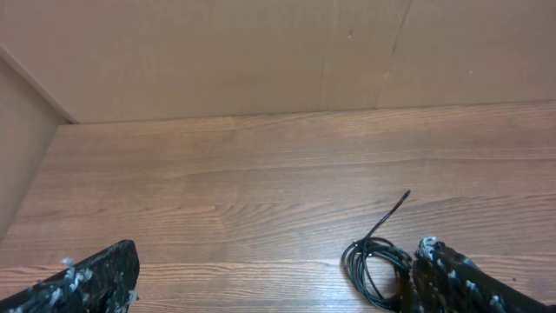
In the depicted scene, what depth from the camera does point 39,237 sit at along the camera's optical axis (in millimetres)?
622

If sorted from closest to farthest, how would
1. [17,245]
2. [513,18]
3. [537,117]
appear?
[513,18] < [17,245] < [537,117]

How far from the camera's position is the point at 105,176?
694 millimetres

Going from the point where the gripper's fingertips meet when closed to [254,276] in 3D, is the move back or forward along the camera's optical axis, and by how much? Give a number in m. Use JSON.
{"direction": "forward", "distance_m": 0.457}

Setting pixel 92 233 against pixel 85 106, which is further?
pixel 85 106

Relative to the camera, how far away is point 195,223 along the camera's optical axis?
61.8 centimetres

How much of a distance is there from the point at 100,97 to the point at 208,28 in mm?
367

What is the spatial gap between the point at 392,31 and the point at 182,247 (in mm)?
616

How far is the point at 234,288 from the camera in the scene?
545mm

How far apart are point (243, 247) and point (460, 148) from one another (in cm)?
55.7

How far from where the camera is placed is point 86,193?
673mm

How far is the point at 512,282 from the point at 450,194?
0.187m

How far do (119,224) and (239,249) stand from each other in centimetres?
28.1

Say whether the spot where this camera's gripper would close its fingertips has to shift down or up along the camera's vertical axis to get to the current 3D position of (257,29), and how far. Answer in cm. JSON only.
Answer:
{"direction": "up", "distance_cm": 28.4}

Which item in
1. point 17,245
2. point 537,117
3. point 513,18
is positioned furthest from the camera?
point 537,117

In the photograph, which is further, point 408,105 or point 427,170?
point 408,105

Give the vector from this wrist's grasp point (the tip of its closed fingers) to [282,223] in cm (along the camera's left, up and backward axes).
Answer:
(-0.9, -10.9, -50.9)

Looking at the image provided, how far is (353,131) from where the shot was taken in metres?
0.718

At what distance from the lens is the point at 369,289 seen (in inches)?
20.83

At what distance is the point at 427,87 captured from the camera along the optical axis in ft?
2.255

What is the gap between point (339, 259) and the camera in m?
0.560

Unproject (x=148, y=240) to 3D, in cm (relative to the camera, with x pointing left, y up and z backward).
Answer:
(28.1, -17.9, -60.3)

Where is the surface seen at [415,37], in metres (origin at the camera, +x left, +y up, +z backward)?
(-0.278, 0.243, -0.571)

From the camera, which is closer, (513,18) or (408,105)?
(513,18)

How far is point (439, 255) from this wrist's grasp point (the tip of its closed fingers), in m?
0.050

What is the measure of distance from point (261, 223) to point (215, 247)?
0.107 metres

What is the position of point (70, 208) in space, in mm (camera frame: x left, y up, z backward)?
(488, -120, -655)
